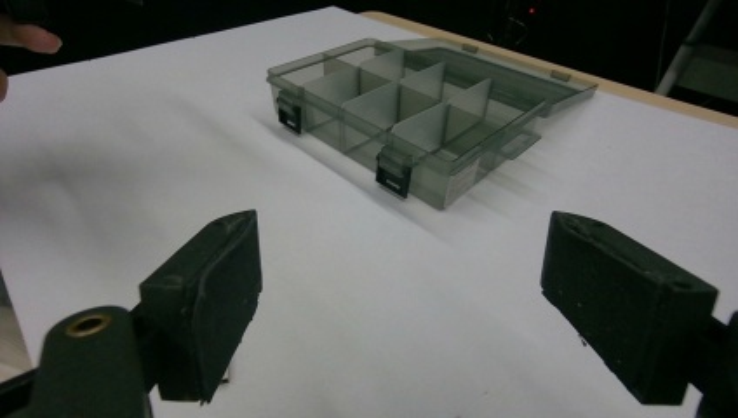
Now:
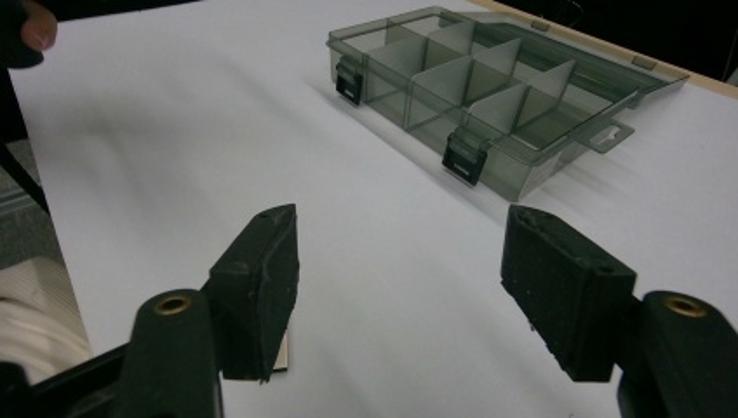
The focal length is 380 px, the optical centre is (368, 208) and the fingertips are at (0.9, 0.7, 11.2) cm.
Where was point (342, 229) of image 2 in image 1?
[283, 247]
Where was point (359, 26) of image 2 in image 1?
[295, 63]
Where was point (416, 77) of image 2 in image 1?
[346, 105]
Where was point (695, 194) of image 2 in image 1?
[602, 189]
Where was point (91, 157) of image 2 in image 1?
[45, 201]
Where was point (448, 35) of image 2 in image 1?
[379, 64]
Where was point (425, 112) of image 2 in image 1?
[358, 136]
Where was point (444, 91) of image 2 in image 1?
[376, 115]
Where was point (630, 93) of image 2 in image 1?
[539, 103]
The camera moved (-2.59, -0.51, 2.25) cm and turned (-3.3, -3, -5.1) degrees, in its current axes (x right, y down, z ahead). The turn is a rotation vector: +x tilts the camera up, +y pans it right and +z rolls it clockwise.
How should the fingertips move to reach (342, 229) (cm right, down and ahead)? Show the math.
In image 1: (283, 247)
Lens distortion: small
Without the rotation = (283, 247) rotated by (3.3, 3, 5.1) degrees = (302, 218)
Parallax in x = 302 - 342 = -40 px
Pixels from centre = 302 - 368 = -66 px
Depth = (focal length * move right - pixels from centre * move ahead) / parallax = (380 * (-2.59) - (-66) * 2.25) / (-40) = (-984.2 - (-148.5)) / (-40) = -835.7 / (-40) = 20.9 cm
Right of the camera = (x - centre x) * depth / focal length = (342 - 368) * 20.9 / 380 = -1.4 cm
Down from the camera = (y - centre y) * depth / focal length = (229 - 208) * 20.9 / 380 = 1.2 cm
From the fingertips = (right, down, depth) - fingertips = (-1.4, 1.2, 20.9) - (0.9, 0.7, 11.2) = (-2.3, 0.5, 9.7) cm
If I closed now, would that point be between the fingertips? no
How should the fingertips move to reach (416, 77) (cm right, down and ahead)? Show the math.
In image 1: (346, 105)
Lens distortion: small
Without the rotation = (346, 105) rotated by (3.3, 3, 5.1) degrees = (376, 81)
Parallax in x = 376 - 416 = -40 px
Pixels from centre = 376 - 368 = 8 px
Depth = (focal length * move right - pixels from centre * move ahead) / parallax = (380 * (-2.59) - 8 * 2.25) / (-40) = (-984.2 - 18) / (-40) = -1002.2 / (-40) = 25.1 cm
Right of the camera = (x - centre x) * depth / focal length = (416 - 368) * 25.1 / 380 = 3.2 cm
Down from the camera = (y - centre y) * depth / focal length = (77 - 208) * 25.1 / 380 = -8.7 cm
From the fingertips = (right, down, depth) - fingertips = (3.2, -8.7, 25.1) - (0.9, 0.7, 11.2) = (2.3, -9.4, 13.9) cm
If I closed now, would that point be between the fingertips? no
